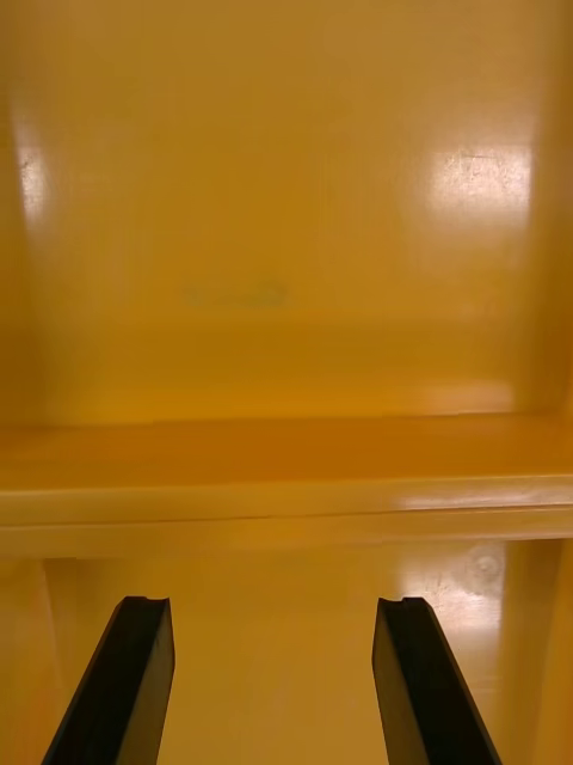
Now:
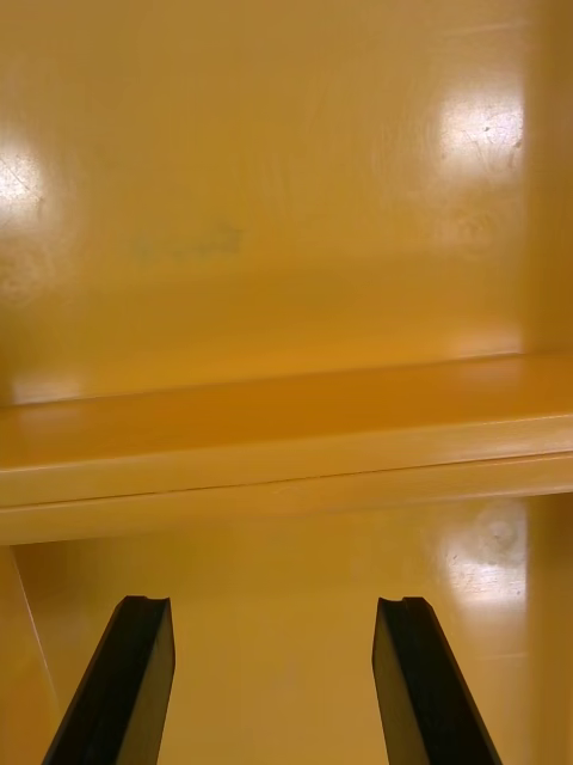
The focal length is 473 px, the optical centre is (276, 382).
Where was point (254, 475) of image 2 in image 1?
[294, 510]
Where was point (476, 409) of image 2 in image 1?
[482, 463]
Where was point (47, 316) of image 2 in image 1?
[100, 350]
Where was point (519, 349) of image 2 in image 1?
[511, 408]
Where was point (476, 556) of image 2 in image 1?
[465, 587]
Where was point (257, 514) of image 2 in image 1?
[292, 544]
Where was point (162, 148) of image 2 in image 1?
[222, 213]
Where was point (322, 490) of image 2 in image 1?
[350, 526]
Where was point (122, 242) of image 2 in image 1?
[177, 290]
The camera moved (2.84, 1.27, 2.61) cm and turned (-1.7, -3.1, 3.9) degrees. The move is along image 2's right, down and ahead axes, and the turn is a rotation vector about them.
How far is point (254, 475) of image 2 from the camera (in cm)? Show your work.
Same point in image 1: (294, 510)
Lens distortion: small
Without the rotation = (294, 510) rotated by (1.7, 3.1, -3.9) degrees = (328, 493)
Parallax in x = 328 - 254 = 74 px
Pixels from centre = 328 - 276 = 52 px
Depth = (focal length * move right - pixels from centre * move ahead) / parallax = (473 * 2.84 - 52 * 2.61) / 74 = (1343.32 - 135.72) / 74 = 1207.6 / 74 = 16.3 cm
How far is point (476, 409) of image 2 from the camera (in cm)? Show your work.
Same point in image 1: (482, 463)
Lens distortion: small
Without the rotation = (482, 463) rotated by (1.7, 3.1, -3.9) degrees = (517, 435)
Parallax in x = 517 - 476 = 41 px
Pixels from centre = 517 - 276 = 241 px
Depth = (focal length * move right - pixels from centre * move ahead) / parallax = (473 * 2.84 - 241 * 2.61) / 41 = (1343.32 - 629.01) / 41 = 714.31 / 41 = 17.4 cm
